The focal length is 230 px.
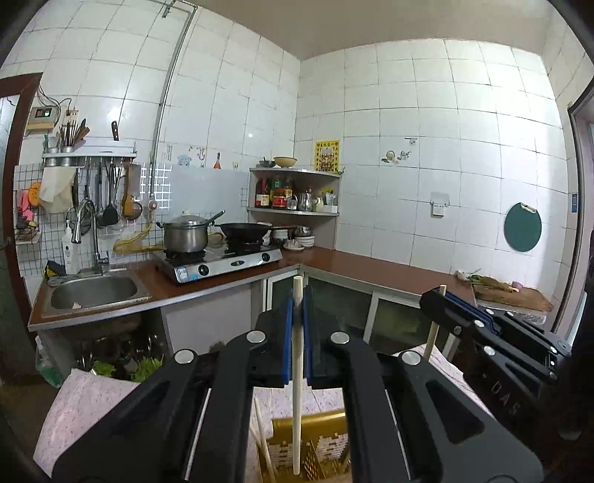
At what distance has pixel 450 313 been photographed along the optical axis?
11.4 centimetres

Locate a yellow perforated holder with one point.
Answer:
[319,450]

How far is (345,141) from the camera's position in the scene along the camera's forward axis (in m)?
1.85

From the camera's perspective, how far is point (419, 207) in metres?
1.53

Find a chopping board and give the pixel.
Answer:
(512, 295)

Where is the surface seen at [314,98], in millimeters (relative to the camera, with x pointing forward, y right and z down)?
(1977, 177, -1380)

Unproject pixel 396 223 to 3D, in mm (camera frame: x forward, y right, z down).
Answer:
(1654, 768, -107)

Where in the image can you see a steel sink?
(93, 294)

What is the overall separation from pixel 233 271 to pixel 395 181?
52.65 inches

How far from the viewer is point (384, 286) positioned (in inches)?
45.89

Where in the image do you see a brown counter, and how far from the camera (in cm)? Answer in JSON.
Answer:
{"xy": [371, 271], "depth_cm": 142.9}

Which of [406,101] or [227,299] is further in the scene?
[406,101]

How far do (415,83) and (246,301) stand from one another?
2.06 m

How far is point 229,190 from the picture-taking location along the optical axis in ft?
5.54

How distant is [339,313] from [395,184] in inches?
41.28

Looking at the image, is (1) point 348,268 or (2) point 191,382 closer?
(2) point 191,382

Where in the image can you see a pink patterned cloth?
(85, 401)

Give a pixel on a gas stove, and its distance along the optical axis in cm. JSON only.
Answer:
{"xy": [223, 260], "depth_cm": 112.4}

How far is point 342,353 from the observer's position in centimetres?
7.1

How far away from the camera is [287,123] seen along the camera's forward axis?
2066 millimetres

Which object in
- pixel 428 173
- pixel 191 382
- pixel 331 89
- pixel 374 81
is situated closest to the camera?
pixel 191 382

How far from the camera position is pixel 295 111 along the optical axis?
6.929 feet

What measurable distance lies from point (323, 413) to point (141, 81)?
67.63 inches
